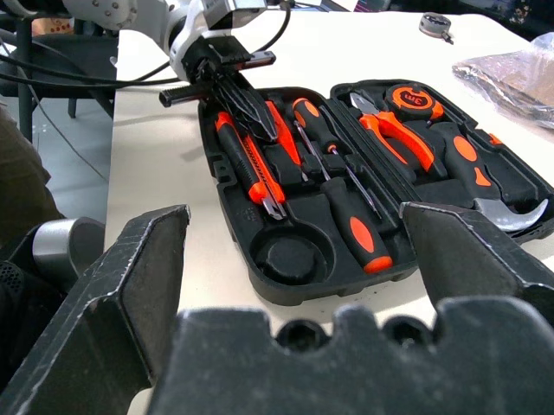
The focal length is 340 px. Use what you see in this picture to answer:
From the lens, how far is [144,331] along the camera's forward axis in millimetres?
64

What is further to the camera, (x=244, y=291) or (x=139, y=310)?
(x=244, y=291)

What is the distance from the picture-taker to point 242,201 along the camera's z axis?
26.6 cm

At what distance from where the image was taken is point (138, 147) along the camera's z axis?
32.7 centimetres

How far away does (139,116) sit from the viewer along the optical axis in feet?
1.184

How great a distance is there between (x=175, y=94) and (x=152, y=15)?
79 mm

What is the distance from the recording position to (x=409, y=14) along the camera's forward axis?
0.732 meters

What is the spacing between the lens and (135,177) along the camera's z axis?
299 mm

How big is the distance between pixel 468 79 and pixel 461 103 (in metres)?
0.045

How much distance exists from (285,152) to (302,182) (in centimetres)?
3.6

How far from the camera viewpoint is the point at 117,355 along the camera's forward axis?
0.060 meters

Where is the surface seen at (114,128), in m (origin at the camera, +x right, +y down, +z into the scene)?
(-0.159, -0.079, 0.345)

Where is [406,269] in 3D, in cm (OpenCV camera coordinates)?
(8.8, 4.1, 22.5)

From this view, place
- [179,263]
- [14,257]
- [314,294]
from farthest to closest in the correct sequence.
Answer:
1. [14,257]
2. [314,294]
3. [179,263]

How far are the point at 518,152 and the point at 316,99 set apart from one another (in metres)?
0.243

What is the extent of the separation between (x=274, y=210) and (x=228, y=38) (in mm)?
170

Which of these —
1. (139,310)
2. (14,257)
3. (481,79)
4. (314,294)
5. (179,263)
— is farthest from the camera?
(481,79)

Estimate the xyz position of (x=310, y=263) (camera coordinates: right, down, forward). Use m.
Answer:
(0.025, 0.038, 0.230)

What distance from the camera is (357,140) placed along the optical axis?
0.320 meters

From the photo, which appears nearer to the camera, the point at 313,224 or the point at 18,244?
the point at 313,224

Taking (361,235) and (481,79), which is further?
(481,79)

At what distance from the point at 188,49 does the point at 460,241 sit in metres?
0.299

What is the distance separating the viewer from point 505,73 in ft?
1.552
